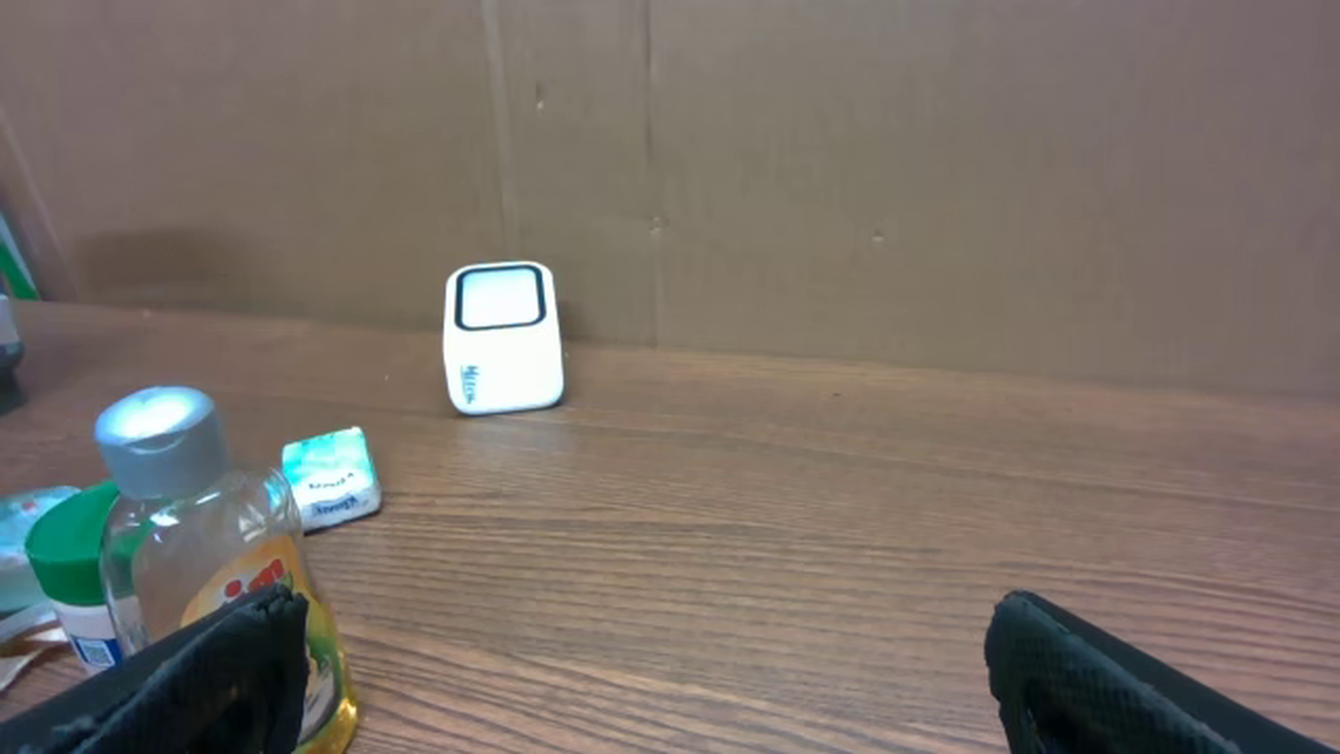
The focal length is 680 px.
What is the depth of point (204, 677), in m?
0.074
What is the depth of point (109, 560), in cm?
21.9
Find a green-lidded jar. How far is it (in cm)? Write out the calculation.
Location: (63, 545)
Endpoints: (70, 498), (74, 649)
Size in pixels = √((74 − 70)² + (649 − 498)²) = 151 px
Real size ≈ 6.3 cm
Distance from the camera = focal length × real size / size in pixels = 680 × 6.3 / 151 = 28.4 cm
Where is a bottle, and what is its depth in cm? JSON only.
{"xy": [202, 535], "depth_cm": 21.6}
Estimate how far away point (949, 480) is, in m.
0.446
